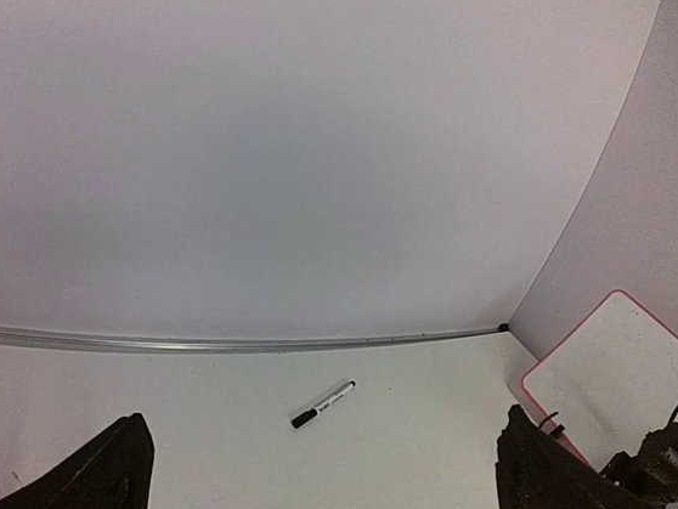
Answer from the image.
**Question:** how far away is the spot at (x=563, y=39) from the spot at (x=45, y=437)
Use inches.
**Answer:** 38.4 in.

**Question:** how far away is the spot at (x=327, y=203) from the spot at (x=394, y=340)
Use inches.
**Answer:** 13.7 in.

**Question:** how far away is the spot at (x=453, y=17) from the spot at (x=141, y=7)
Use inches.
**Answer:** 16.1 in.

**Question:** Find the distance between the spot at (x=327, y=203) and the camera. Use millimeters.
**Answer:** 589 mm.

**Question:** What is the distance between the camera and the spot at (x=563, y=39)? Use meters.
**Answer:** 0.599 m.

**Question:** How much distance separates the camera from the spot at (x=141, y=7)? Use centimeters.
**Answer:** 34.7 cm.

